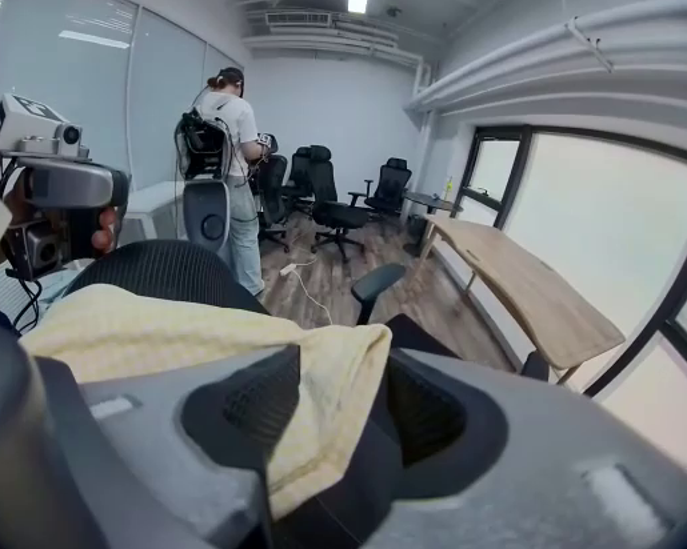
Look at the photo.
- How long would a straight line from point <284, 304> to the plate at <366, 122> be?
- I don't see a plate.
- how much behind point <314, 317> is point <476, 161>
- I'd say 0.69 meters.
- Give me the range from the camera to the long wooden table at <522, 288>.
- 0.79 meters, roughly.
